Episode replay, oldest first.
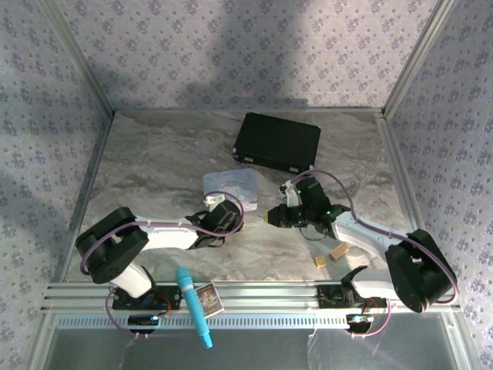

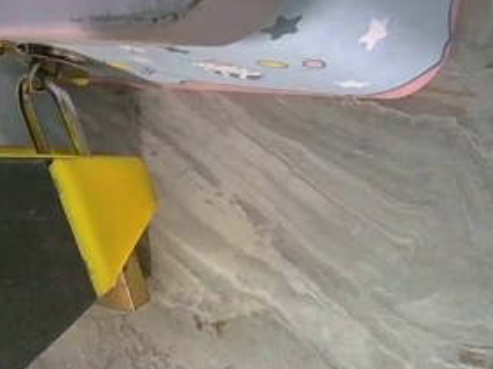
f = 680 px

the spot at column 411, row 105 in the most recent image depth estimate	16 cm
